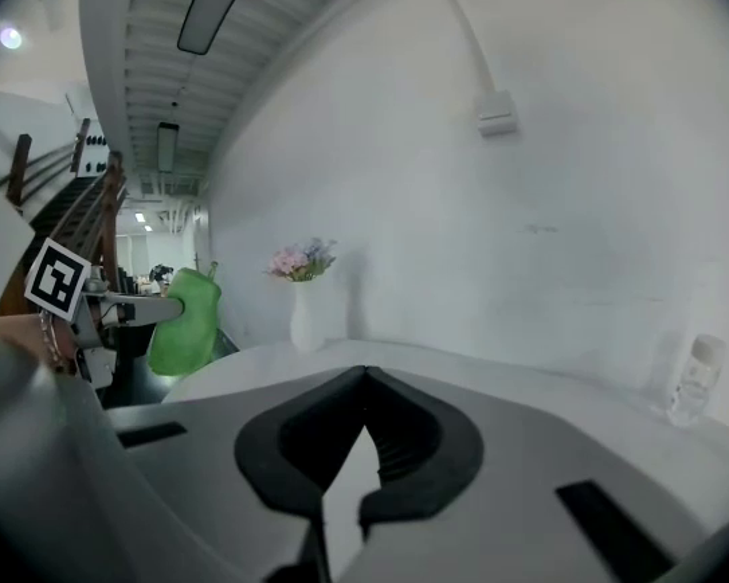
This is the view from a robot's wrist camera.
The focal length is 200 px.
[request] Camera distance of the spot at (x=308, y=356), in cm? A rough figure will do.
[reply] 54 cm
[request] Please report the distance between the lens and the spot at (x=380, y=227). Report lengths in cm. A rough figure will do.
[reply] 58 cm
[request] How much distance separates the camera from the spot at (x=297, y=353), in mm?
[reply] 554 mm
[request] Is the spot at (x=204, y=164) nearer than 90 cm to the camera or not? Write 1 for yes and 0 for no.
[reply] 0
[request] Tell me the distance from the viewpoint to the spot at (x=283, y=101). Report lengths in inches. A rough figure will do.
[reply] 31 in
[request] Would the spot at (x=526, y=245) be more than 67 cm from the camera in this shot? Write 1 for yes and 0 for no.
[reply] 0
